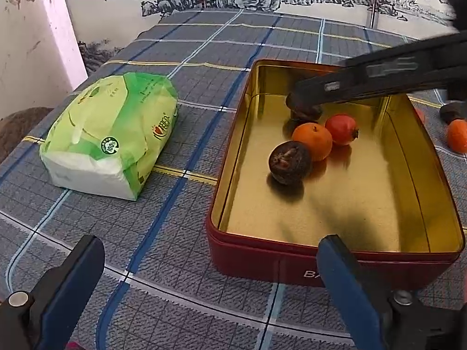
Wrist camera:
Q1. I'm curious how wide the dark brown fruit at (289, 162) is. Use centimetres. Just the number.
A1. 3.6

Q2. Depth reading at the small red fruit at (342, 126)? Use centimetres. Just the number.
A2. 25.4

